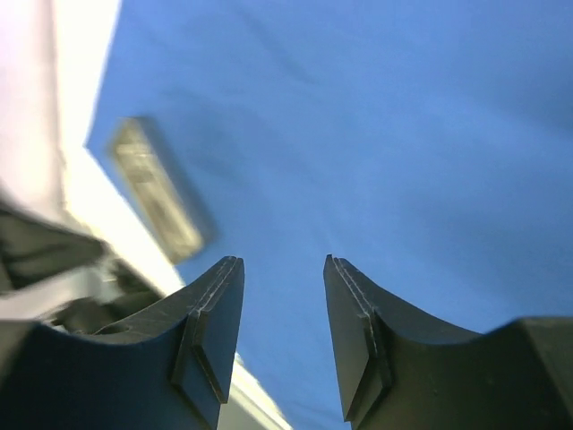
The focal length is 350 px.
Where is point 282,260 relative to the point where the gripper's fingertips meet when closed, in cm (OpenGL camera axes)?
(0.0, -3.6, -26.7)

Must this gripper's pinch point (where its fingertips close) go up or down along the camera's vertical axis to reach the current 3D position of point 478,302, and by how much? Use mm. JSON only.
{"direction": "down", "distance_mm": 56}

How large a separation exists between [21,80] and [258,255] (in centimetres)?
48.0

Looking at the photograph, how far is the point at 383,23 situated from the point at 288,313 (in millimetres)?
324

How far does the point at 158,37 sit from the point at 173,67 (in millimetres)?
43

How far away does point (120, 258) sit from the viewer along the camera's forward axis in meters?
0.65

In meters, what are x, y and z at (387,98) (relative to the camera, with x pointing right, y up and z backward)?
(0.087, 0.097, -0.297)

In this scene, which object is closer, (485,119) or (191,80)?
(485,119)

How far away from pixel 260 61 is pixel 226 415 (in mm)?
556

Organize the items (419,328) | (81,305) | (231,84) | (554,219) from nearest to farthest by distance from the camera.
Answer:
(419,328)
(554,219)
(231,84)
(81,305)

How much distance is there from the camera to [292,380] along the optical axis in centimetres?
46.2

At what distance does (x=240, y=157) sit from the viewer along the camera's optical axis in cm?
41.2

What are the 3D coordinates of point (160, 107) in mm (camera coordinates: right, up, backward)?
(-166, 143, -471)

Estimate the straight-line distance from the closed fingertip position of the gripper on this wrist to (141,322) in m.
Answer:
0.08

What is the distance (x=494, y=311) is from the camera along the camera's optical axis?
0.29 metres

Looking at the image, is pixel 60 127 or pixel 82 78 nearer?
pixel 82 78

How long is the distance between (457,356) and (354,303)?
50mm

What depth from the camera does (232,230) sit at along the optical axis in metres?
0.45

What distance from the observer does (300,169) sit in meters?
0.37

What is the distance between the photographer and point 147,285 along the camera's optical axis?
62.1cm

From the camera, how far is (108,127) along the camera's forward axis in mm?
560

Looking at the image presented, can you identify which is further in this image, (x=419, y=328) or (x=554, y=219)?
(x=554, y=219)

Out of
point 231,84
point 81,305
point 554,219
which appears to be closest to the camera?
point 554,219

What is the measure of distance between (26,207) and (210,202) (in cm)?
44.3

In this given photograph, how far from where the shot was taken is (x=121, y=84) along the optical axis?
50.9 centimetres

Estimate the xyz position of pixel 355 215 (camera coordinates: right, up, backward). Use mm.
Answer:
(69, -2, -343)

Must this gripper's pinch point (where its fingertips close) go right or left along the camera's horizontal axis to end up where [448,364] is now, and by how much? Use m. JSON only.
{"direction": "right", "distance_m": 0.024}
